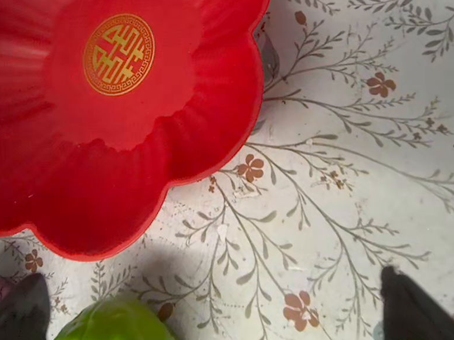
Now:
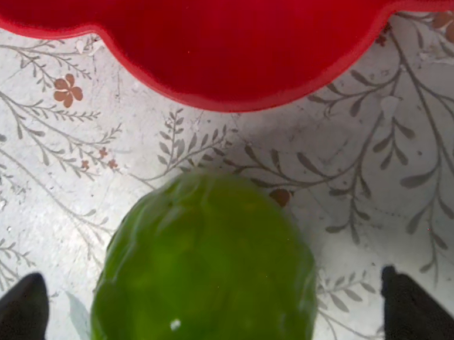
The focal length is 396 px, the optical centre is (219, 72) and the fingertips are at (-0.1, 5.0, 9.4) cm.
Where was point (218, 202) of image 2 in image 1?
[98, 316]
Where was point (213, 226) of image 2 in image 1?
[89, 332]
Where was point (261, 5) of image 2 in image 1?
[128, 186]
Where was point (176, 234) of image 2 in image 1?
out of view
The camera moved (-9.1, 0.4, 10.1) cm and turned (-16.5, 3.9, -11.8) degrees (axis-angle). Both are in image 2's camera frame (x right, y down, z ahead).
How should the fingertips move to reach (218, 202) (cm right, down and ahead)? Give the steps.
In image 1: (98, 316)
Lens distortion: small
With the camera's turn undone = (98, 316) rotated by (16.5, -3.9, 11.8) degrees = (51, 155)
Disparity in x = 51 - 218 = -167 px
Pixels from centre = 51 - 219 = -168 px
Depth = (focal length * move right - pixels from centre * move ahead) / disparity = (396 * (-9.1) - (-168) * 10.1) / (-167) = (-3603.6 - (-1696.8)) / (-167) = -1906.8 / (-167) = 11.4 cm
Right of the camera ~ 0.0 cm
Down from the camera ~ 3.5 cm
From the fingertips = (right, down, depth) - fingertips = (0.0, 3.5, 11.4) - (-0.1, 5.0, 9.4) = (0.1, -1.5, 2.0) cm
Is that point where the fingertips would close? no
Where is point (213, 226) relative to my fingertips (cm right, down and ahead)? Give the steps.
In image 1: (89, 332)
Lens distortion: small
With the camera's turn undone = (89, 332) rotated by (16.5, -3.9, 11.8) degrees = (41, 167)
Disparity in x = 41 - 213 = -172 px
Pixels from centre = 41 - 219 = -178 px
Depth = (focal length * move right - pixels from centre * move ahead) / disparity = (396 * (-9.1) - (-178) * 10.1) / (-172) = (-3603.6 - (-1797.8)) / (-172) = -1805.8 / (-172) = 10.5 cm
Right of the camera ~ -0.1 cm
Down from the camera ~ 3.8 cm
From the fingertips = (right, down, depth) - fingertips = (-0.1, 3.8, 10.5) - (-0.1, 5.0, 9.4) = (0.0, -1.2, 1.1) cm
Is that point where the fingertips would close? maybe
